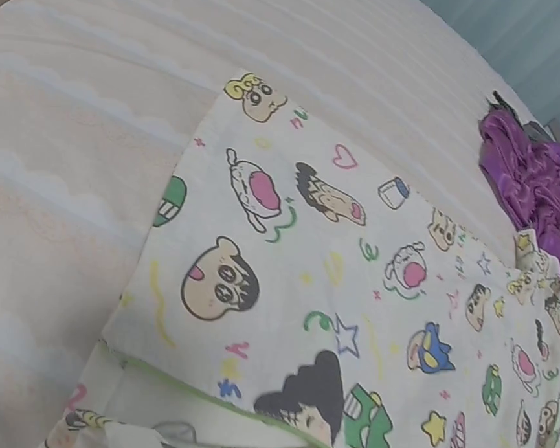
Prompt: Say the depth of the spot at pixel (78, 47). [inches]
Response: Approximately 8 in.

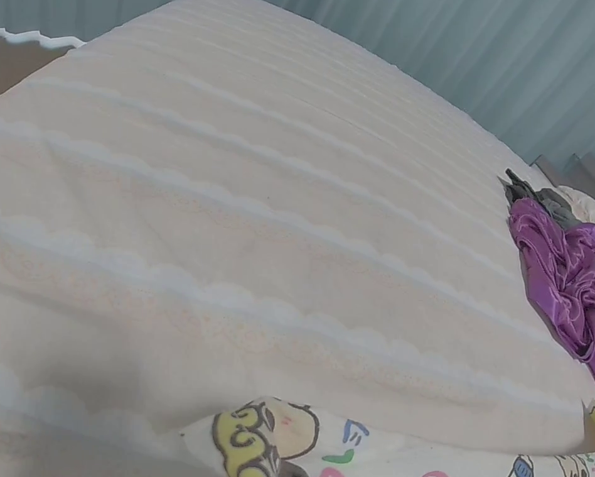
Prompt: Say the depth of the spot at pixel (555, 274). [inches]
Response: Approximately 16 in.

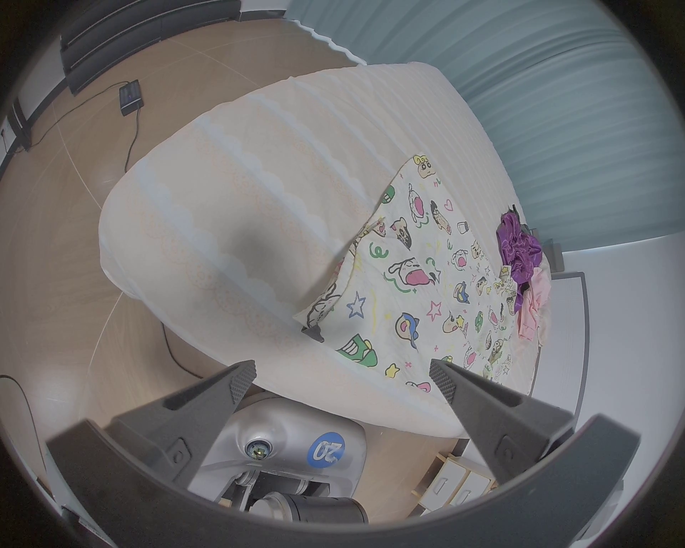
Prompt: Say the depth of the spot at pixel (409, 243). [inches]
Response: Approximately 9 in.

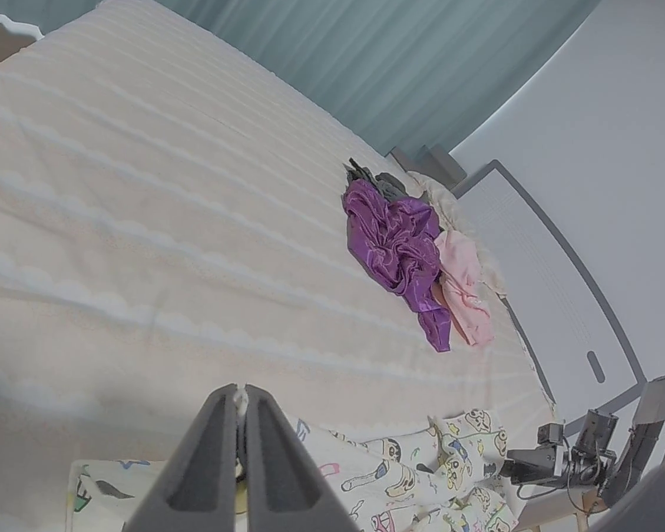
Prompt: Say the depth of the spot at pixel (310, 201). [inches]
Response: Approximately 21 in.

